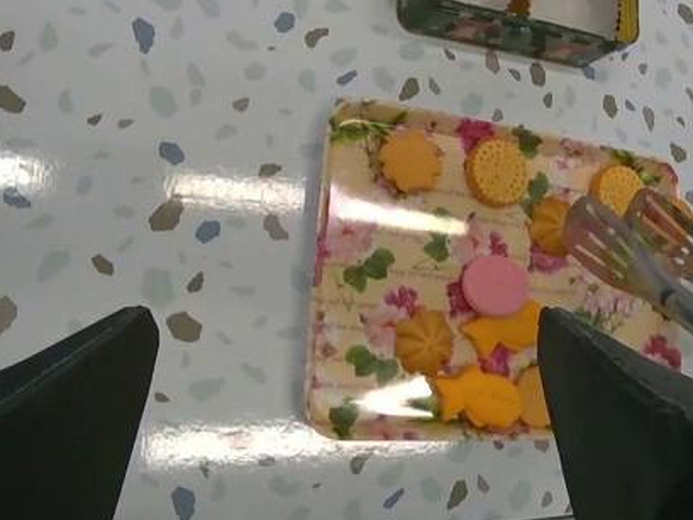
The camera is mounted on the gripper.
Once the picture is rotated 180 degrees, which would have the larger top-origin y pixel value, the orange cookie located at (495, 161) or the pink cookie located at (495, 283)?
The orange cookie.
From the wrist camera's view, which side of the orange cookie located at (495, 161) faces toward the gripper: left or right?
Left.
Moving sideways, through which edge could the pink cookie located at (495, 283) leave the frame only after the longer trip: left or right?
Left.
